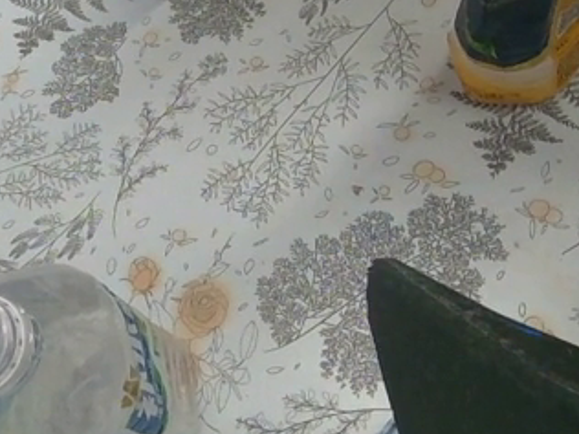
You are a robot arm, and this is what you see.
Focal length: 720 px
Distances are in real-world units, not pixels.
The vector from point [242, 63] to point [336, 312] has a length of 161 mm.
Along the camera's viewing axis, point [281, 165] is 415 mm out.
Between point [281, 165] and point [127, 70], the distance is 120 mm.
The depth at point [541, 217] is 395 mm.
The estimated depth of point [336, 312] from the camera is 387 mm.
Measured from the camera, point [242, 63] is 438 mm away.
